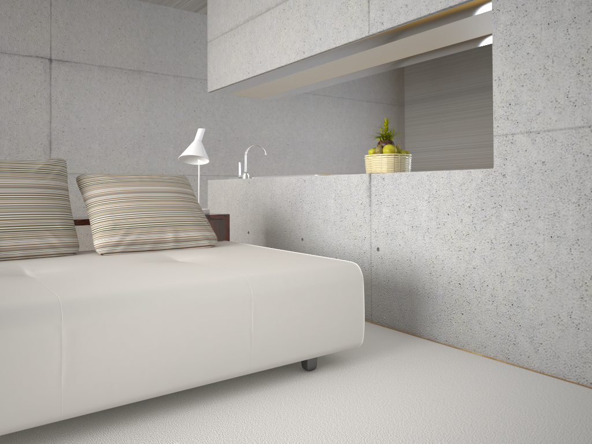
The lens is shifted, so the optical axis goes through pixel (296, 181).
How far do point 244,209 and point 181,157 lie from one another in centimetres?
102

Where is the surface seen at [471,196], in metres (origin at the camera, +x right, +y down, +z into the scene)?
(0.98, 0.09, 2.84)

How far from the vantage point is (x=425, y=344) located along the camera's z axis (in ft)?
9.76

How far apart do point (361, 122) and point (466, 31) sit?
15.3 ft

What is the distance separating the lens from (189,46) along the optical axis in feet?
21.0

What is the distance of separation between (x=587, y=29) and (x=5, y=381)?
9.02 feet

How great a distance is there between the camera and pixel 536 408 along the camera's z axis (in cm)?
210

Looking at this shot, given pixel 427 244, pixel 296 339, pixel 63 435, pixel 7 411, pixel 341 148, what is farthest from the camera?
pixel 341 148

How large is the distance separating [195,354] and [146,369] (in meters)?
0.20

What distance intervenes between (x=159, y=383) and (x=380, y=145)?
2427 mm

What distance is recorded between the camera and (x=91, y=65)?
570 centimetres

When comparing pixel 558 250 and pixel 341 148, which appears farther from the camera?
pixel 341 148

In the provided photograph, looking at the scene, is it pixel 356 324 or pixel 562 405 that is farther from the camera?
pixel 356 324

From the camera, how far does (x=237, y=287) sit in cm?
223

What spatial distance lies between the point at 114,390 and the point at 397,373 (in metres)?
1.33

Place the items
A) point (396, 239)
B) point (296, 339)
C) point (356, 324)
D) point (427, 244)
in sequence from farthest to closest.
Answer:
point (396, 239) → point (427, 244) → point (356, 324) → point (296, 339)

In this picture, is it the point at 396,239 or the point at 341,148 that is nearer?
the point at 396,239

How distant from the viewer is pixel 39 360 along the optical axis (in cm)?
175

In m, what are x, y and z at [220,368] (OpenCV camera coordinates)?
(-0.32, 0.79, 2.15)

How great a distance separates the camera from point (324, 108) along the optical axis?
764 cm

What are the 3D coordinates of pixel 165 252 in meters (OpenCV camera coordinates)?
(-0.81, 0.44, 3.18)

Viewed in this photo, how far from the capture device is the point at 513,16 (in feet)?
8.67

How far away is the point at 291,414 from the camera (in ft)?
6.73
